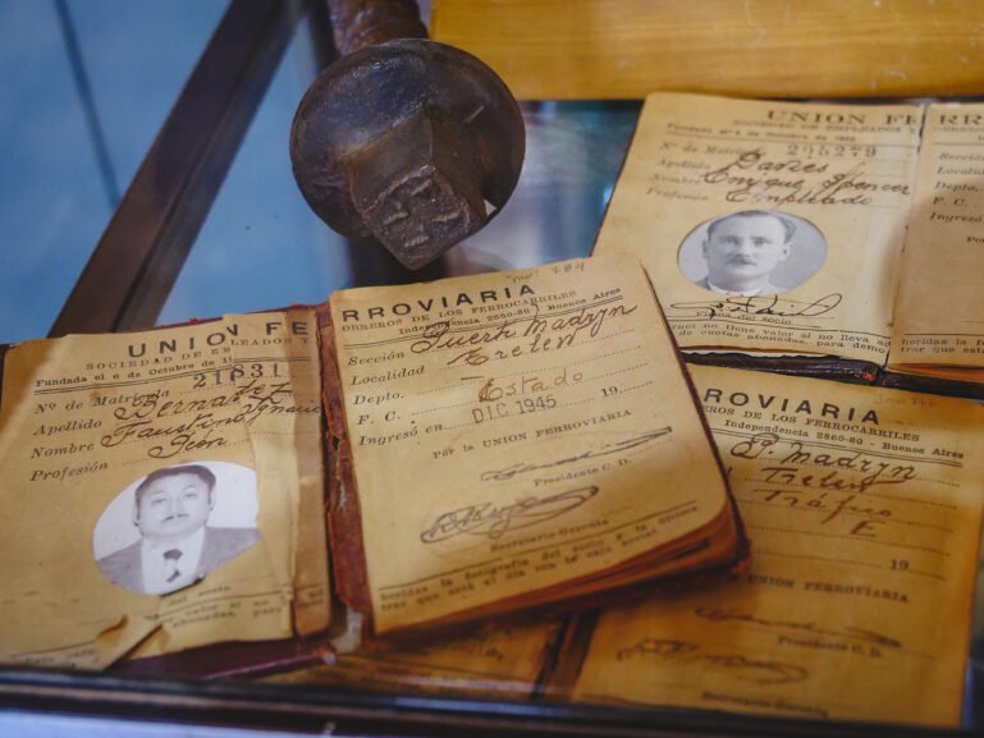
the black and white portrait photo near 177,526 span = 0.04m
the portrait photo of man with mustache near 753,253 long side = 0.03m
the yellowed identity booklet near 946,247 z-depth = 0.39m
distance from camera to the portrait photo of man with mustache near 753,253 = 0.40m
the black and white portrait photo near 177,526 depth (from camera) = 0.33m
